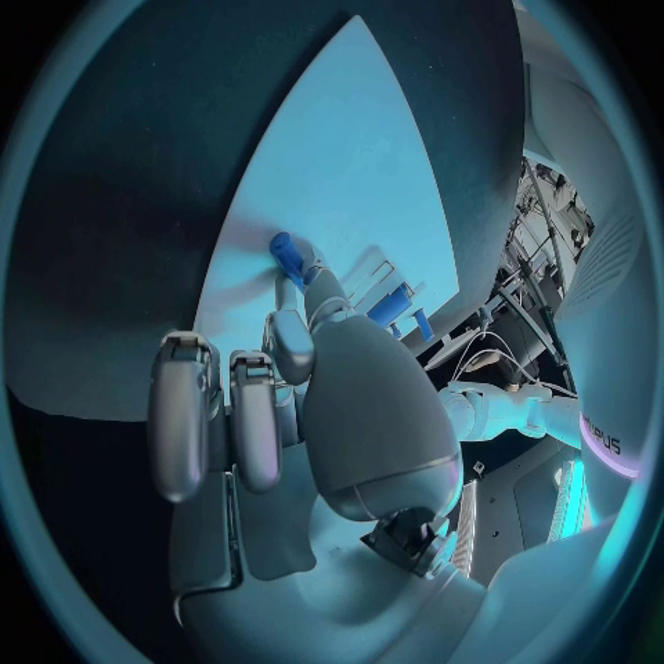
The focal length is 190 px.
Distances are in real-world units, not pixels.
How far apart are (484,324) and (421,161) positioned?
1449 mm

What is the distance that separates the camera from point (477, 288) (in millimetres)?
386

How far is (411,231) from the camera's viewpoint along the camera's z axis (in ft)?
0.492

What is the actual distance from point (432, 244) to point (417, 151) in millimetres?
98

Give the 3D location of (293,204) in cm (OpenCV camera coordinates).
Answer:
(-2.0, -5.9, 9.8)

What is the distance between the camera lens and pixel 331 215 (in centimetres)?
11.2

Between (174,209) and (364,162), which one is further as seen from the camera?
(364,162)

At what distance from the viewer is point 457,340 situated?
141.2 cm

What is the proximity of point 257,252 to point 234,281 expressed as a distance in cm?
2.6

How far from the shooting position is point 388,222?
0.438 feet

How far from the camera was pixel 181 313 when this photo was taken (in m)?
0.120

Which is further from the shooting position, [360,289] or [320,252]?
[360,289]

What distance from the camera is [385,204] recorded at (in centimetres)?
12.0

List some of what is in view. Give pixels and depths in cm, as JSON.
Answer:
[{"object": "board", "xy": [332, 166], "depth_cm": 8.9}]

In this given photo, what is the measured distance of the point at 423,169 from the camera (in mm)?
107

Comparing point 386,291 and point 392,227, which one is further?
point 386,291

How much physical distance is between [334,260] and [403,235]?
0.067 metres

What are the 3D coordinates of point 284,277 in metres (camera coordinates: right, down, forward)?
(-0.031, -0.030, 0.127)
